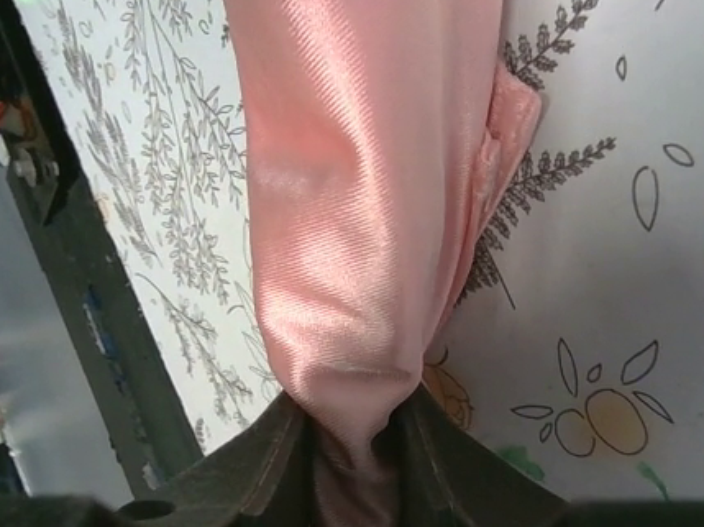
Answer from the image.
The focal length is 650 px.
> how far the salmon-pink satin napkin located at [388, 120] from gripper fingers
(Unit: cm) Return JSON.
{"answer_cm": 7.3}
